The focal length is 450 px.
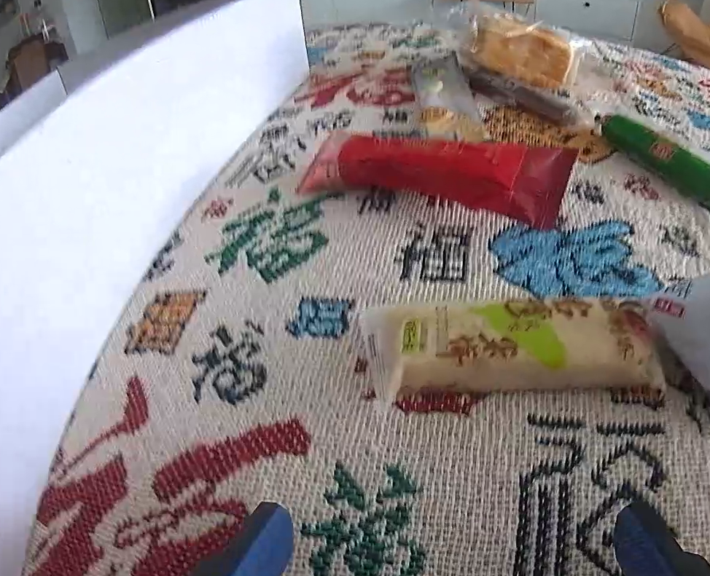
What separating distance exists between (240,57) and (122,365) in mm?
210

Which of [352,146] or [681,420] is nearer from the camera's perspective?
[681,420]

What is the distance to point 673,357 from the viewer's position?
13.1cm

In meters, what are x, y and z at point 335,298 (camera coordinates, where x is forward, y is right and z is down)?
(0.177, -0.008, 0.004)

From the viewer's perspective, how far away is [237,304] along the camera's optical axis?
185mm

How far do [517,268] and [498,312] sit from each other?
0.043 metres

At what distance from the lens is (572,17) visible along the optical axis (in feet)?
6.717

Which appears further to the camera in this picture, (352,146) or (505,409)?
(352,146)

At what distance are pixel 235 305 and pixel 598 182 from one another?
0.627 feet

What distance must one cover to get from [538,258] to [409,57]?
0.312 metres

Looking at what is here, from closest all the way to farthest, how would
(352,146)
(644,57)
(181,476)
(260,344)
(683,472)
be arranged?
(683,472) < (181,476) < (260,344) < (352,146) < (644,57)

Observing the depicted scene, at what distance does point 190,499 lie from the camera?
127 mm

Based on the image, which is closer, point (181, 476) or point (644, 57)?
point (181, 476)

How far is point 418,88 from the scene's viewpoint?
30.0cm

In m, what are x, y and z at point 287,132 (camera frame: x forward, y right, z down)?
(0.299, -0.050, -0.108)

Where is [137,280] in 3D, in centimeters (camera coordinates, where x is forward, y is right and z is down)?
(20.8, -11.0, -0.9)

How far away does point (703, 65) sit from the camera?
4.213ft

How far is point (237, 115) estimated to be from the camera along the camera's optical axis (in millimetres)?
283

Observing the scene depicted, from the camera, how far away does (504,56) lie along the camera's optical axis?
287 millimetres

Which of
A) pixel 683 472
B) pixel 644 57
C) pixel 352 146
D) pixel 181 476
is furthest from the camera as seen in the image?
pixel 644 57

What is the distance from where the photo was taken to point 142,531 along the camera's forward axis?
12.2cm

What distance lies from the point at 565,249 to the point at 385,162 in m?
0.089

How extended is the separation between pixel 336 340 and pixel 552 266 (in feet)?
0.302
